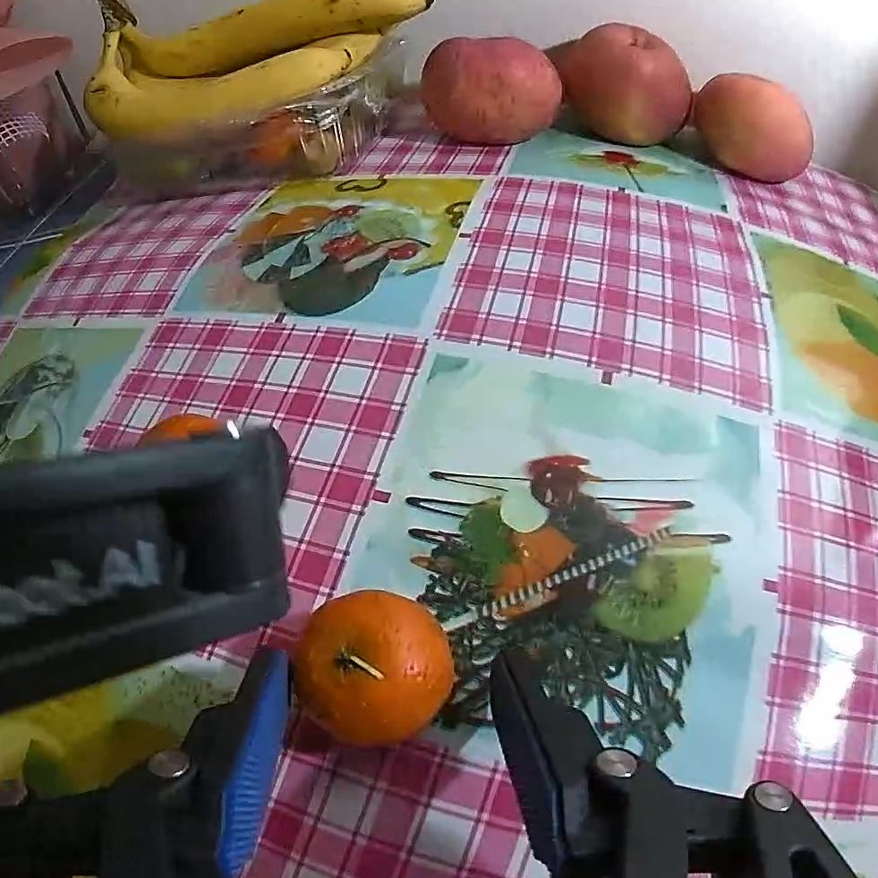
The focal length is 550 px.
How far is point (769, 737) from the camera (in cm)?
11.0
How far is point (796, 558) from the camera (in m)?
0.129
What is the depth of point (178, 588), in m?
0.061
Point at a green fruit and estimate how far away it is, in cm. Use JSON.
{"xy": [658, 600], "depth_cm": 13.3}
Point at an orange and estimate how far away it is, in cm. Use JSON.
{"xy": [375, 657], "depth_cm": 11.2}
